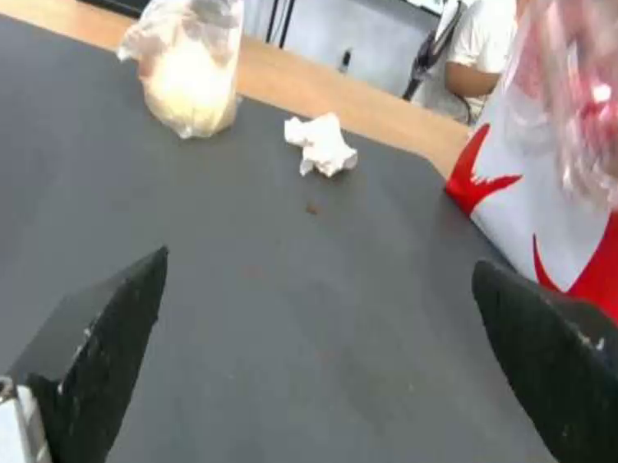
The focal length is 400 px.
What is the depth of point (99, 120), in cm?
33.4
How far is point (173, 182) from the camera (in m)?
0.315
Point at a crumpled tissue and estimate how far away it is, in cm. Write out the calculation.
Location: (322, 144)
Endpoints: (308, 119), (334, 175)
Size in the image = sqrt((334 - 308)^2 + (175 - 119)^2) = 62 px
Physical size: about 6.6 cm
Distance from the camera = focal length * physical size / size in the image = 400 * 6.6 / 62 = 42.6 cm
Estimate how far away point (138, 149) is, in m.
0.326
